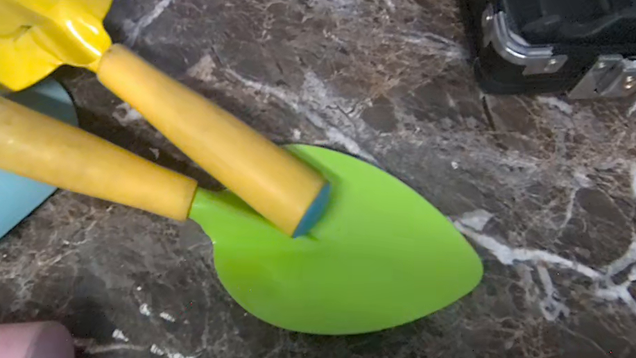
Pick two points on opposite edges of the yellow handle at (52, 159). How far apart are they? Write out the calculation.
Actual size ≈ 2.2 cm
Edge pixels: (45, 182), (64, 122)
Size in the image = sqrt((64 - 45)^2 + (182 - 122)^2) = 63 px
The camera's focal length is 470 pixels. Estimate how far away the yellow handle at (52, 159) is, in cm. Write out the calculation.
Depth = focal length * actual size / size in the image = 470 * 2.2 / 63 = 16.4 cm
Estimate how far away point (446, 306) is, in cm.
18.8
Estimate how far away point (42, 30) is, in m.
0.190
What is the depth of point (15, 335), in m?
0.151
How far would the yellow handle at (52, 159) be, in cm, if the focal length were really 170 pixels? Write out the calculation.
Depth = focal length * actual size / size in the image = 170 * 2.2 / 63 = 5.9 cm
